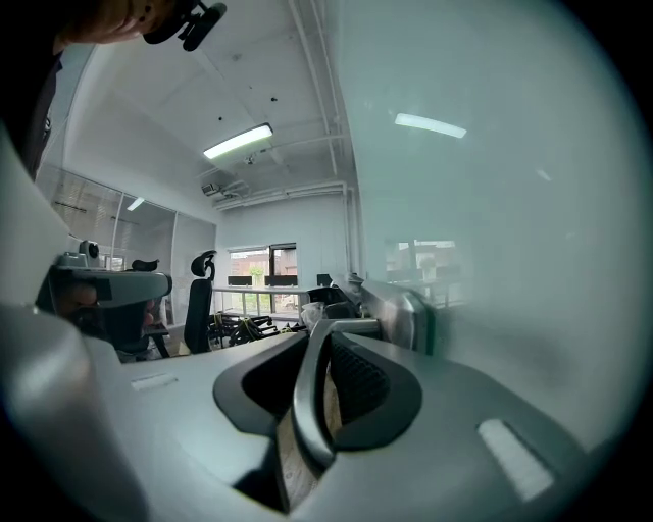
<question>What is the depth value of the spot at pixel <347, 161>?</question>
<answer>313 cm.</answer>
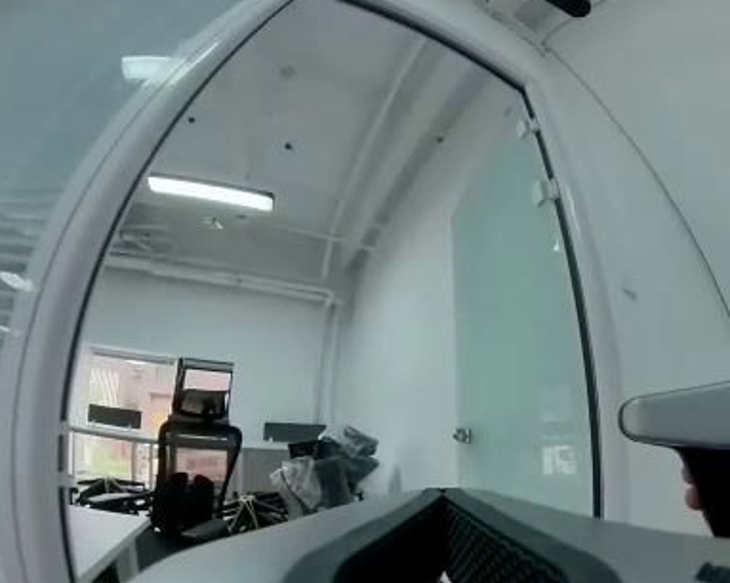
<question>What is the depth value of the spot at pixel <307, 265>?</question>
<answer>473 cm.</answer>
